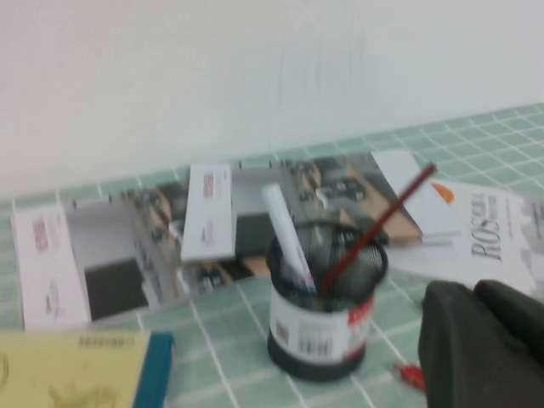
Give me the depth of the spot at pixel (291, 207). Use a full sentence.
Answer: From where the picture was taken, the spot at pixel (291, 207) is about 26.0 inches away.
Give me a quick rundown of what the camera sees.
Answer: A cup with a white stick-like item and a dark red one in it stands on a pale green striped surface. Behind it are several printed cards or packets in grey, white and black, with a plain pale panel at the back. Something yellow with a blue edge is at the lower left, and a dark gripper-like shape is at the lower right.
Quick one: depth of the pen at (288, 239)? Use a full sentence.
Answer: The pen at (288, 239) appears at a camera distance of 16.2 inches.
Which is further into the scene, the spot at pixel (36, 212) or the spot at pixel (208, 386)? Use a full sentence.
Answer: Between the spot at pixel (36, 212) and the spot at pixel (208, 386), the greater distance from the camera belongs to the spot at pixel (36, 212).
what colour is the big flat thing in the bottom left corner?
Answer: Yellow with a blue edge
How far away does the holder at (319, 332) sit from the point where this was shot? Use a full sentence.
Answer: The scene depth at the holder at (319, 332) is 15.8 inches.
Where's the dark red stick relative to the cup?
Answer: The dark red stick is in the cup, leaning out to the right.
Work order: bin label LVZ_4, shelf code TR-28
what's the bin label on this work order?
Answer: LVZ_4
